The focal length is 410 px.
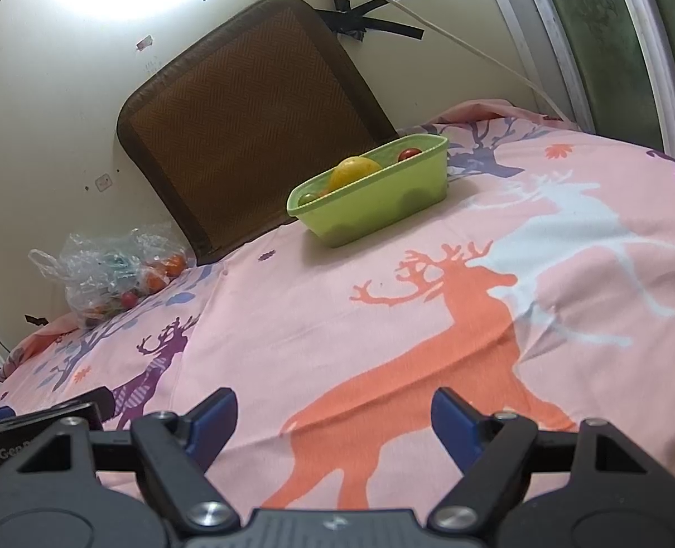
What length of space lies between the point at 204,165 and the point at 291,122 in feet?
0.53

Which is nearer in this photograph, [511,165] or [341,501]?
[341,501]

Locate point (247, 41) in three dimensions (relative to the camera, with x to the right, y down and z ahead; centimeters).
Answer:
(-14.0, -37.1, 57.6)

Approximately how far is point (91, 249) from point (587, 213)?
77.4 centimetres

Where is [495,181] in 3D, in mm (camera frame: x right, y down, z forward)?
(156, -92, 384)

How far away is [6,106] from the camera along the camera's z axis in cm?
59.2

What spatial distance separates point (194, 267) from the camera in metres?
0.70

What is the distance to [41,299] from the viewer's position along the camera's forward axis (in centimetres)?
76.4

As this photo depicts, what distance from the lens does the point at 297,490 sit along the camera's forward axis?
184mm

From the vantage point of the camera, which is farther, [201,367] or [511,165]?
[511,165]

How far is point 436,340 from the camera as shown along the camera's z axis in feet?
0.75

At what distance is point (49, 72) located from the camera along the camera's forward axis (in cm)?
57.9

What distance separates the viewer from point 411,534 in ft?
0.17

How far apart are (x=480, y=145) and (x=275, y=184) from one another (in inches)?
12.98

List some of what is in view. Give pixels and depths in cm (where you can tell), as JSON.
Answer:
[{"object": "green tub", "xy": [387, 200], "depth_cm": 39.1}, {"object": "yellow fruit", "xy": [353, 170], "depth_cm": 40.8}, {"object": "clear plastic bag", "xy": [114, 273]}]

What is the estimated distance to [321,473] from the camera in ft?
0.61

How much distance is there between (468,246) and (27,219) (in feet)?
2.78

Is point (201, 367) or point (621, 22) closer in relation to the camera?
point (201, 367)
